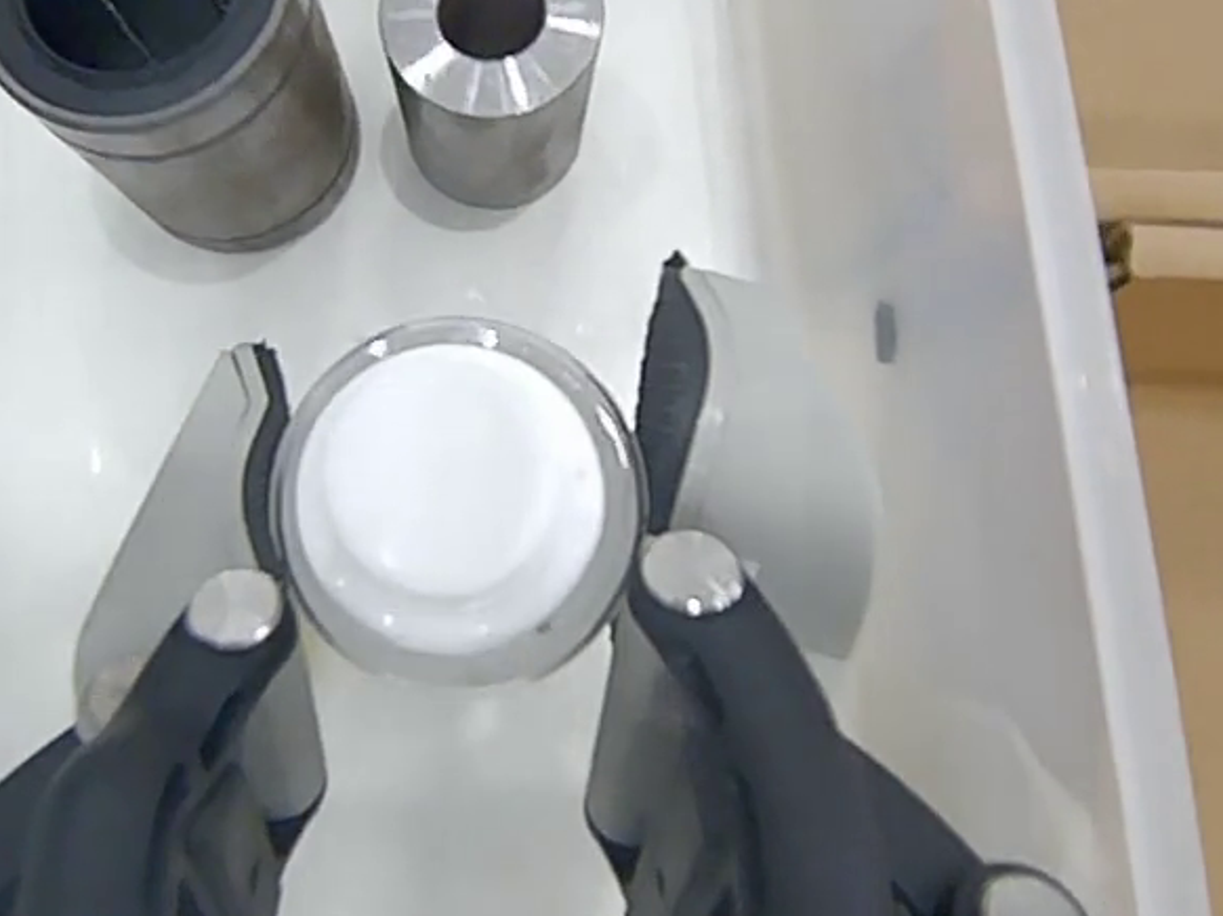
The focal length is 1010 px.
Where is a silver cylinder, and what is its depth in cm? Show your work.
Position in the image: (492, 11)
Opposite edges: (383, 37), (591, 77)
Size in the image = sqrt((591 - 383)^2 + (77 - 37)^2) = 212 px
Real size: about 3.6 cm
Depth = focal length * real size / size in the image = 1010 * 3.6 / 212 = 17.2 cm
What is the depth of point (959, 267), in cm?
13.3
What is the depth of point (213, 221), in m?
0.20
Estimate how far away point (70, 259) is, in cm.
21.9
